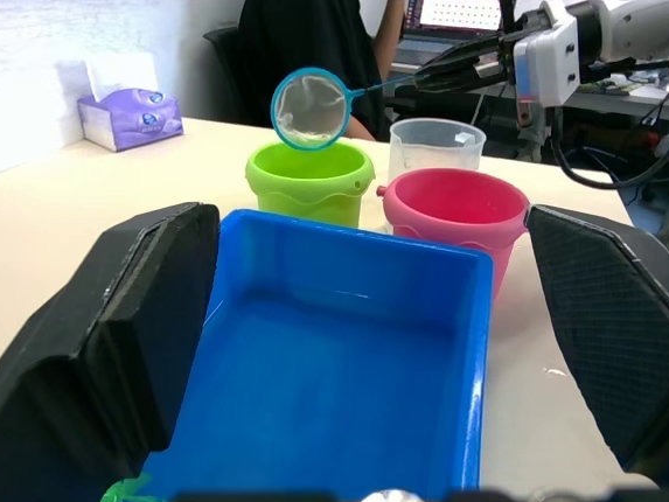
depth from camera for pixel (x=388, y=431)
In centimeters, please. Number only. 25.4
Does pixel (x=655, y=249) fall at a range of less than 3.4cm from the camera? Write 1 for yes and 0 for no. 0
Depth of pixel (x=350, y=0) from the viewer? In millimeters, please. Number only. 1010
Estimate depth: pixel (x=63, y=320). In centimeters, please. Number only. 5.9
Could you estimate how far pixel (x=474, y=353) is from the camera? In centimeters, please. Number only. 22.9
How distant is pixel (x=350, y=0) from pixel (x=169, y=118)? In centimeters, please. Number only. 54.5
